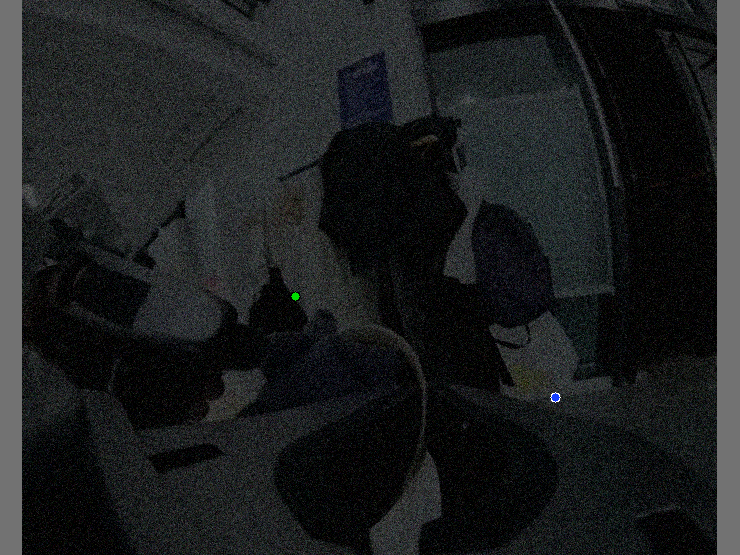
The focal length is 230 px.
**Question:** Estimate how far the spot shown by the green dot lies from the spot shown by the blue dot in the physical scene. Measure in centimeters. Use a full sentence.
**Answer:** The real-world distance between the spot shown by the blue dot and the spot shown by the green dot is approximately 171.9 cm.

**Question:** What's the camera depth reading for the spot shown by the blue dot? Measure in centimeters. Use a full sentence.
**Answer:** The depth of the spot shown by the blue dot is 103.5 cm.

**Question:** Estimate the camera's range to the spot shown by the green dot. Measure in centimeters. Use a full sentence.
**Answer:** The spot shown by the green dot appears at a camera distance of 125.5 cm.

